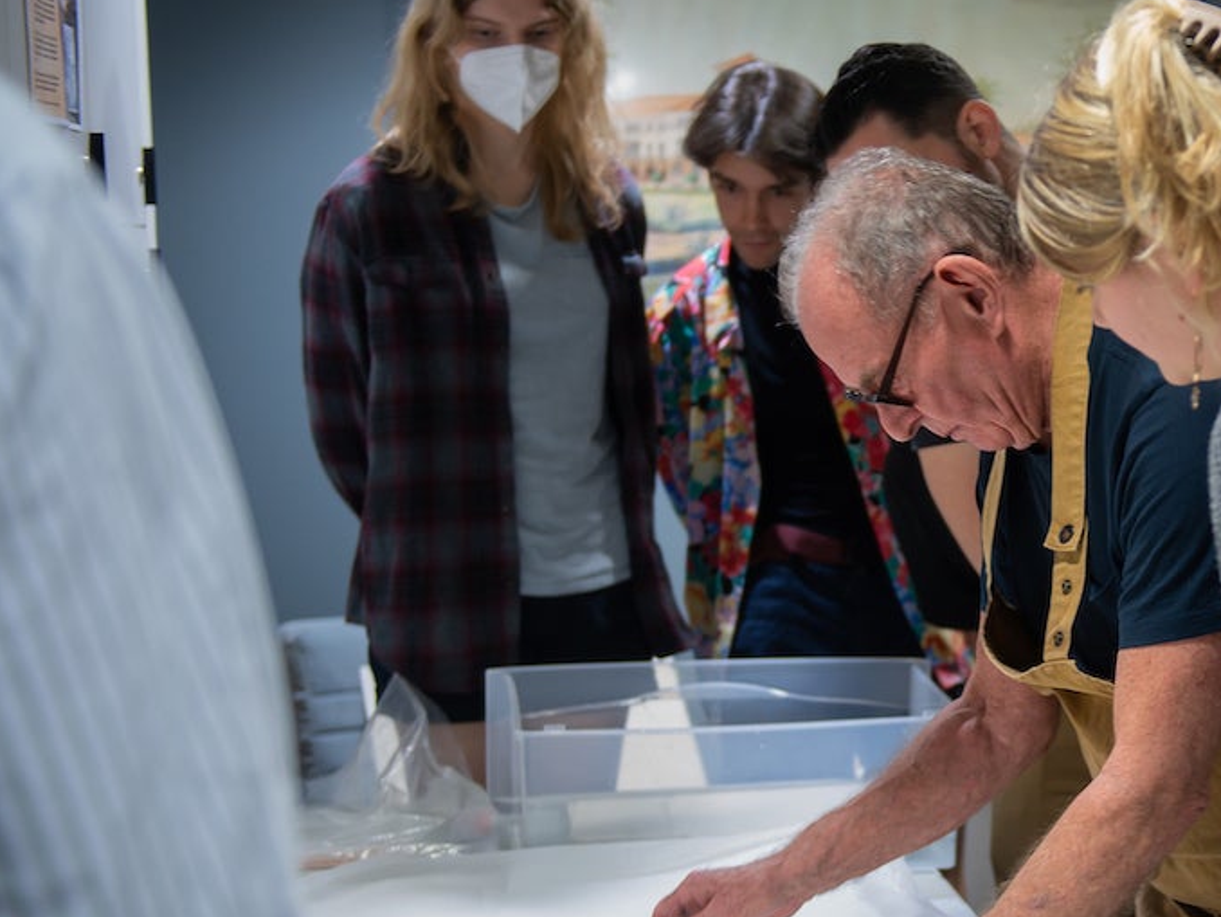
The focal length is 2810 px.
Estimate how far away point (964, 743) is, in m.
2.568
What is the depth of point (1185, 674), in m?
2.207
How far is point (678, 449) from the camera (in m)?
3.275
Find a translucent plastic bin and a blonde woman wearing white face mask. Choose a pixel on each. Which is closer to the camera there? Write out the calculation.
Translucent plastic bin: pixel (692, 743), depth ≈ 278.6 cm
Blonde woman wearing white face mask: pixel (490, 334), depth ≈ 310.7 cm
Depths: 278.6 < 310.7
Answer: translucent plastic bin
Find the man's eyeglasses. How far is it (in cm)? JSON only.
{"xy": [897, 352], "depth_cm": 240.7}
